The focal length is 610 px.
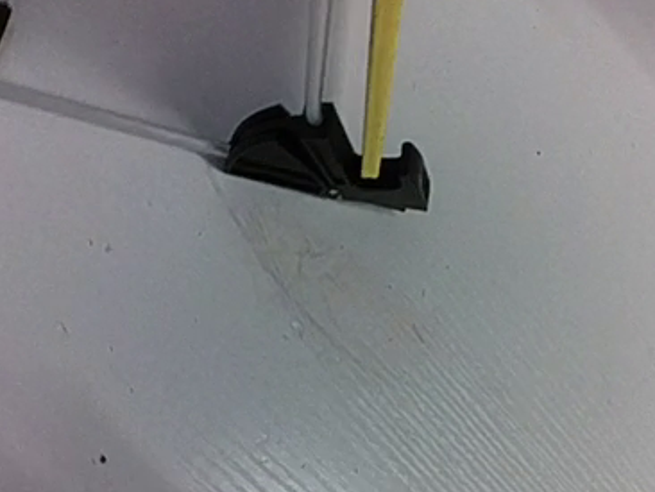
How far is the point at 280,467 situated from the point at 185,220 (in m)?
0.09

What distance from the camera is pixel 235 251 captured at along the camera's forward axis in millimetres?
206

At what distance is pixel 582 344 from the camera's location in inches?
10.14

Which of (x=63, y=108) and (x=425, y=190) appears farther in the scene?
(x=425, y=190)

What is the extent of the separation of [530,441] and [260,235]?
13.6cm

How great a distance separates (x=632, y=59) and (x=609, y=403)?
23.7 cm

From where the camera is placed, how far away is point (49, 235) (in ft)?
0.60

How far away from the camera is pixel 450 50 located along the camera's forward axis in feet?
0.93

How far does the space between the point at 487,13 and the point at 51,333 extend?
26.3 centimetres

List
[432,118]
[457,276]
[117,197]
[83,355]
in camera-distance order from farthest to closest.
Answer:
[432,118] → [457,276] → [117,197] → [83,355]

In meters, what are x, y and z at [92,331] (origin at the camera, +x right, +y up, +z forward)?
(-0.073, -0.025, 0.179)

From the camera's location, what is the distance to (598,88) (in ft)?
1.07

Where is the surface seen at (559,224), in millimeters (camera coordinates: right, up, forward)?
(110, 11, 275)

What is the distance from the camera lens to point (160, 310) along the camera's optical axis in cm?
18.9

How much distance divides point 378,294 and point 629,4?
32.3 centimetres

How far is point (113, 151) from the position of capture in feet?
0.66

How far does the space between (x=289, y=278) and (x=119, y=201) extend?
0.06 metres

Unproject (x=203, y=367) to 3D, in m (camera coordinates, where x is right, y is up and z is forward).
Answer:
(-0.040, -0.038, 0.189)

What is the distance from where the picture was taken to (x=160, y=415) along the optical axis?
179mm

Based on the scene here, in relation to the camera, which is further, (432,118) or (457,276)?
(432,118)

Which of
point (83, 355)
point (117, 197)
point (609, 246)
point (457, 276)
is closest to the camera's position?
point (83, 355)

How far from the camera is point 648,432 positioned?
0.26 metres
